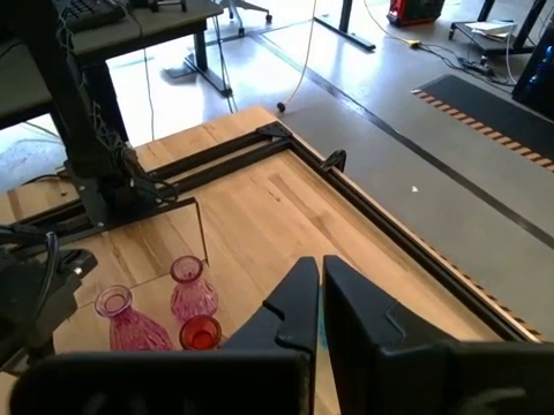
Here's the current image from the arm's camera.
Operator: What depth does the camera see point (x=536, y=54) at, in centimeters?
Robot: Point (x=536, y=54) sits about 250.7 cm away.
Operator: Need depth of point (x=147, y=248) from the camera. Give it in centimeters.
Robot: It's 64.5 cm away.
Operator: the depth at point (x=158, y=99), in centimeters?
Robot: It's 252.2 cm away.
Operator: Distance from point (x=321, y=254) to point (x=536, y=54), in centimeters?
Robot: That's roughly 275.1 cm.
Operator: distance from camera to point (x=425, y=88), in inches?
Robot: The depth is 108.6 in.
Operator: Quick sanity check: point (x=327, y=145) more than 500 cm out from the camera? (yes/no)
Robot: no
